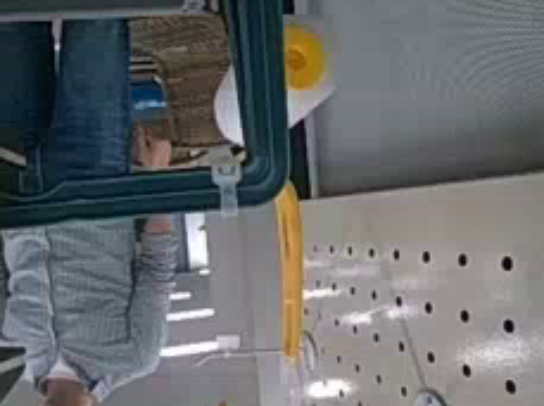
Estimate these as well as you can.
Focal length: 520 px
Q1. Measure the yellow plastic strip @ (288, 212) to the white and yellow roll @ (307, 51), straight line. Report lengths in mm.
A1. 77 mm

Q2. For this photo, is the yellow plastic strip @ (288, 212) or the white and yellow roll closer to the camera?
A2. the white and yellow roll

